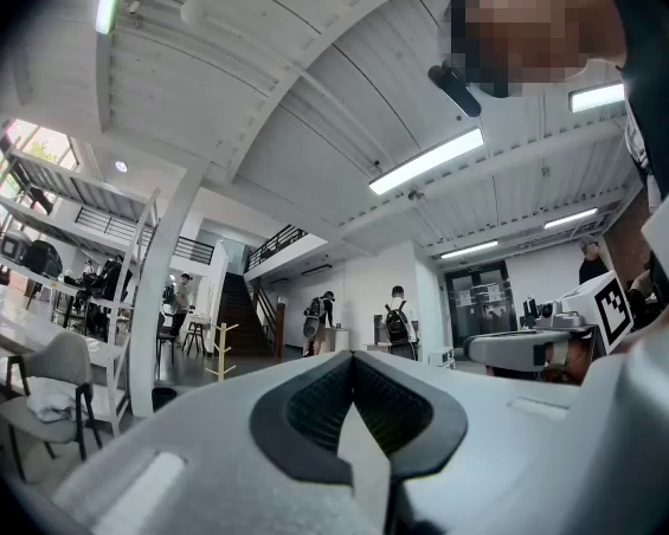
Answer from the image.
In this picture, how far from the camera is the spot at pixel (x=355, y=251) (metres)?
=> Close to 4.675 m.
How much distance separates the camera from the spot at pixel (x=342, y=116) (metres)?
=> 1.520 m.
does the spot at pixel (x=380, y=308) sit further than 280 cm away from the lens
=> Yes
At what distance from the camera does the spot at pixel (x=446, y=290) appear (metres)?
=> About 5.370 m from the camera.
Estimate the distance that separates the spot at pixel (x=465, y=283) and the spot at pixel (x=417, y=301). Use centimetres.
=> Just about 305.9 cm.
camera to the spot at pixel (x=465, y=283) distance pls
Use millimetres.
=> Maybe 4963 mm.
